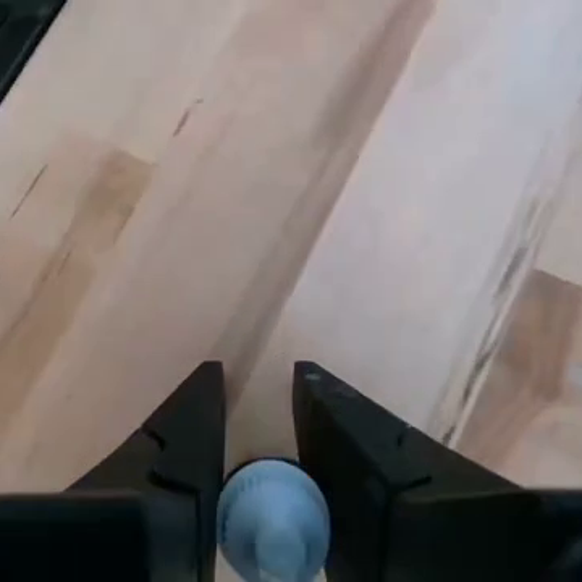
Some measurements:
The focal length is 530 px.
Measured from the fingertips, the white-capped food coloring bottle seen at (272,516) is 3.7 centimetres away.
